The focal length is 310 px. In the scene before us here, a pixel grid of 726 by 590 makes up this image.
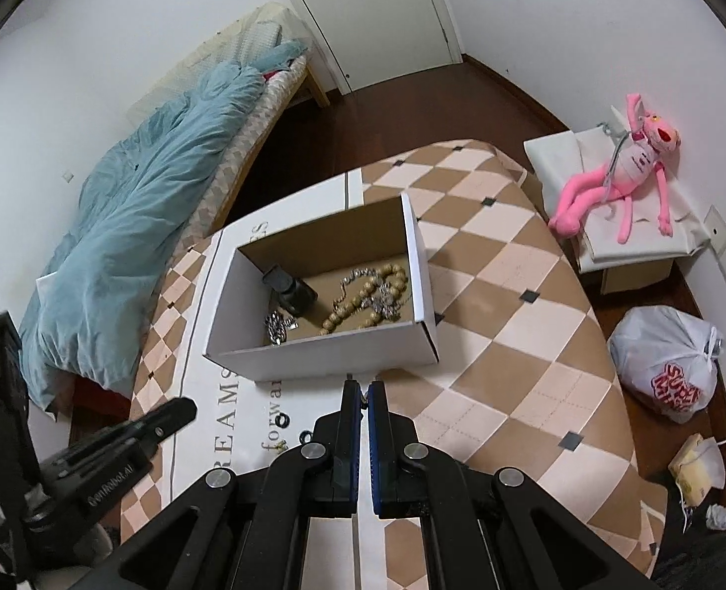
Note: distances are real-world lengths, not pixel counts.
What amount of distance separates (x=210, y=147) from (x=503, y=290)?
753 mm

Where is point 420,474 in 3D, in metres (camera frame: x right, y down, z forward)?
(0.015, 0.047, 0.070)

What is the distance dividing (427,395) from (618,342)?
545 millimetres

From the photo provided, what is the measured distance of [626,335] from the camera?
0.449 meters

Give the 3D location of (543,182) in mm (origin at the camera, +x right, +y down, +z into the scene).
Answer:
(440, -283, 624)

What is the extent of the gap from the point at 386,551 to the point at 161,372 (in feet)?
1.168

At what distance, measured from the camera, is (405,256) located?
11.38 inches

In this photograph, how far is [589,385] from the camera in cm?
16.6

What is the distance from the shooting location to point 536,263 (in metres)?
0.235

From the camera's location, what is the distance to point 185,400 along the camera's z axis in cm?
17.7

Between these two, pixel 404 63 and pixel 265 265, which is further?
pixel 404 63

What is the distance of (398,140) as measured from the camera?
4.152ft

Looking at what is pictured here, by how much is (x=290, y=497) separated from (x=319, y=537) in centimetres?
18.1

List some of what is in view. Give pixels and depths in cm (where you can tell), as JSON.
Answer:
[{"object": "pink plush toy", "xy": [623, 167]}, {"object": "wooden bead string", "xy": [365, 297]}, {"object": "white plastic bag", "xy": [669, 365]}, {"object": "teal duvet", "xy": [141, 182], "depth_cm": 53.9}, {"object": "brown-and-cream checked cloth", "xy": [505, 321], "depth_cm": 22.1}, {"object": "white cardboard box", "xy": [345, 356], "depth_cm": 21.3}]

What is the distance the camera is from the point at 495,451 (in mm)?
173

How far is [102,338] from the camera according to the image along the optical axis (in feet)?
1.100

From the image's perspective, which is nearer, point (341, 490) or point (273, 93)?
point (341, 490)

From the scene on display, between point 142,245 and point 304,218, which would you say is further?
point 142,245
